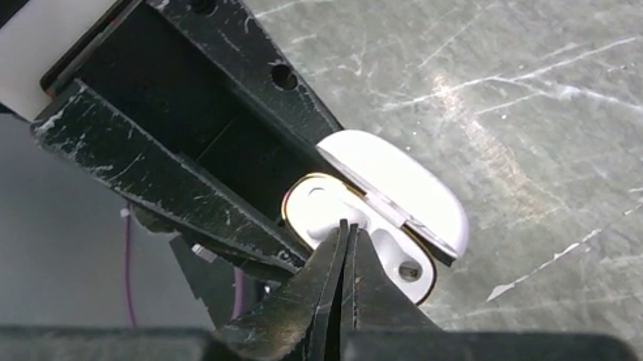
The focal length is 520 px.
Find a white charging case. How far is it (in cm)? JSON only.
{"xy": [399, 202], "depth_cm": 14.3}
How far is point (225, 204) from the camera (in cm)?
16.1
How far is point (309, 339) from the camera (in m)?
0.074
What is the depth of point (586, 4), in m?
0.467
